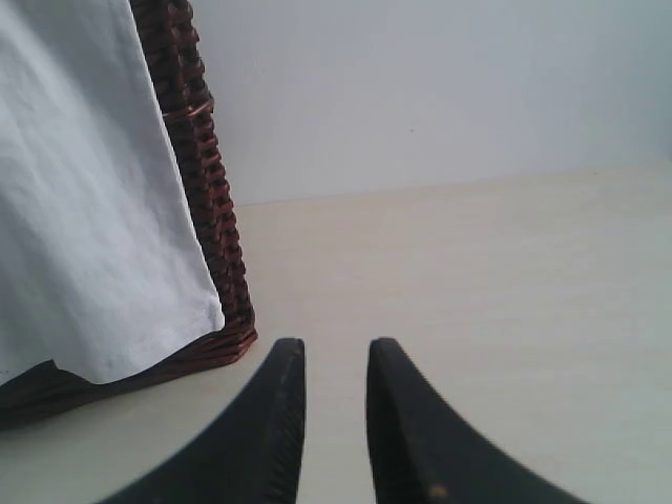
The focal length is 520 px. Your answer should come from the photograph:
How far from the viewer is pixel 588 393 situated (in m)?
0.359

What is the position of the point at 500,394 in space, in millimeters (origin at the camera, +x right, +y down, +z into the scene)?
(116, 113, 364)

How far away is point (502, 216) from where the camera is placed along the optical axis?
0.595 meters

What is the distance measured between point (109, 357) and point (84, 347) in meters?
0.016

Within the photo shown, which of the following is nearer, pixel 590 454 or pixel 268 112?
pixel 590 454

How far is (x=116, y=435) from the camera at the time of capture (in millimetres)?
362

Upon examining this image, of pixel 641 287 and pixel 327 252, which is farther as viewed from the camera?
pixel 327 252

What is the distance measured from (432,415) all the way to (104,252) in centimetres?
27.5

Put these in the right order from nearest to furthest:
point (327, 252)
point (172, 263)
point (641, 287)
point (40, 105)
point (40, 105) → point (172, 263) → point (641, 287) → point (327, 252)

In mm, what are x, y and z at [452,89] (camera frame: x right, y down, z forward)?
(141, -171, 625)

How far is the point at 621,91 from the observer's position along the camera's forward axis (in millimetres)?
627

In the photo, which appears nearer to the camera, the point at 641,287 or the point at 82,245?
the point at 82,245

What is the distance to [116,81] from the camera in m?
0.291

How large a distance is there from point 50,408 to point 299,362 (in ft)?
1.173

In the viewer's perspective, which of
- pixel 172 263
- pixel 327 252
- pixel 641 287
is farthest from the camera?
pixel 327 252

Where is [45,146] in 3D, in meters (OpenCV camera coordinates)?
(-0.156, -0.046, 0.283)

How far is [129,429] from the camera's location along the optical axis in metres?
0.365

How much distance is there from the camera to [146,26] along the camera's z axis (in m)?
0.327

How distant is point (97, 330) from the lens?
0.313m

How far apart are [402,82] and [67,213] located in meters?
0.434

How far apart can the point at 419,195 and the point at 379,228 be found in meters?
0.098

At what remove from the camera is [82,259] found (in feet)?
0.998

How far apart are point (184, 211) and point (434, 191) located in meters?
0.409
